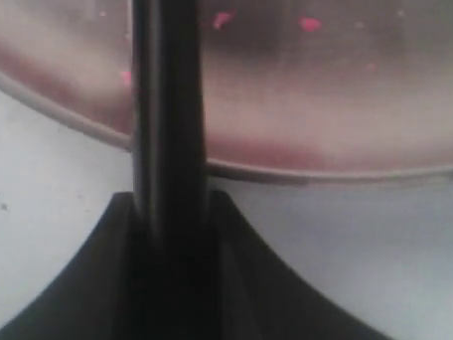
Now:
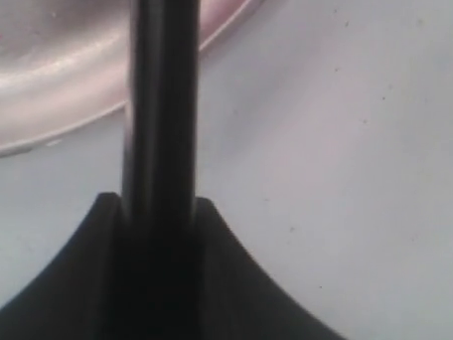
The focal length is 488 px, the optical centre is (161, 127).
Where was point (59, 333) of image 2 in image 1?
on the gripper
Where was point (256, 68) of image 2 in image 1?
out of view
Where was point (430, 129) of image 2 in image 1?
out of view
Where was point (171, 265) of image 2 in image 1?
moved
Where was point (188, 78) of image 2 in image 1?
moved
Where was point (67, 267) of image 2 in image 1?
on the gripper
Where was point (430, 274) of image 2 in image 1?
out of view
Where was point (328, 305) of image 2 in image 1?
out of view
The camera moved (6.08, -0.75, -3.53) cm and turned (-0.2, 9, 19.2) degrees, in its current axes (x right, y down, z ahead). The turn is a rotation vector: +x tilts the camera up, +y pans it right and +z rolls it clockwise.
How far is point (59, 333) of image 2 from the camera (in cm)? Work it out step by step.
Match in image 1: it moves with the camera, so can't triangulate
Depth: about 6.8 cm
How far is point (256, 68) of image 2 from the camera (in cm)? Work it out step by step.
Match in image 1: out of view, so can't triangulate
Depth: about 15.5 cm
